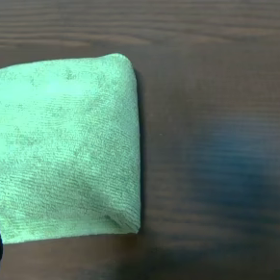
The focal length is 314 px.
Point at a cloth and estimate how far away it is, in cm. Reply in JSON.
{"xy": [29, 163], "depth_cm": 18.9}
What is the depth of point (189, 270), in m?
0.181
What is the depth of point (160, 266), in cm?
18.3
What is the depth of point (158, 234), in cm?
19.5
